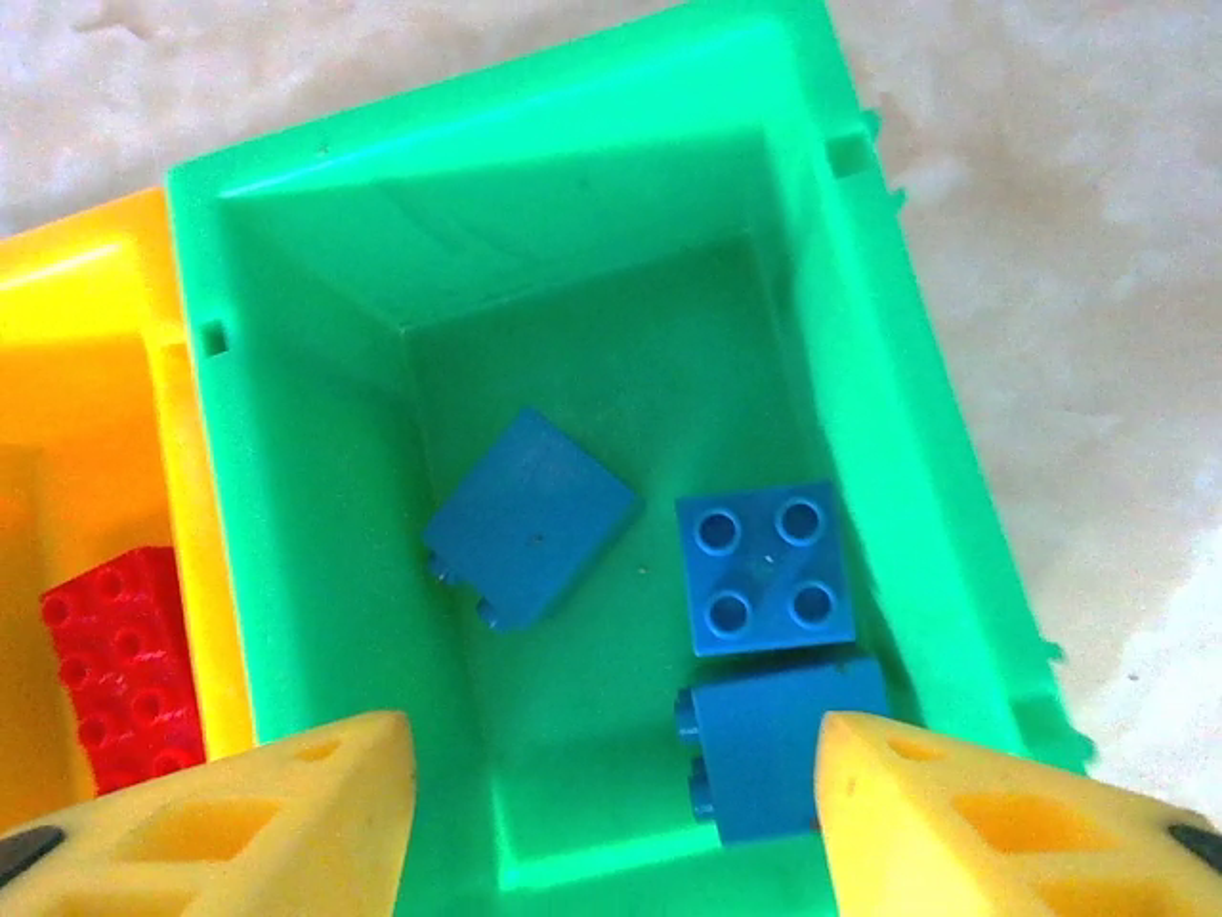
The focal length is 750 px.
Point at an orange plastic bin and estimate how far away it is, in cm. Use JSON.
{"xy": [104, 453], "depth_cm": 21.7}
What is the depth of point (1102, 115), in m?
0.19
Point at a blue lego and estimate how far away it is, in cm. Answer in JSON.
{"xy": [531, 514], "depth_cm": 16.4}
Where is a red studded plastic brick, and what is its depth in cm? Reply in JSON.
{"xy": [111, 619], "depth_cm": 19.1}
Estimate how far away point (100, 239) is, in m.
0.14
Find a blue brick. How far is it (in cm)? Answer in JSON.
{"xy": [753, 725], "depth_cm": 15.3}
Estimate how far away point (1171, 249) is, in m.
0.18
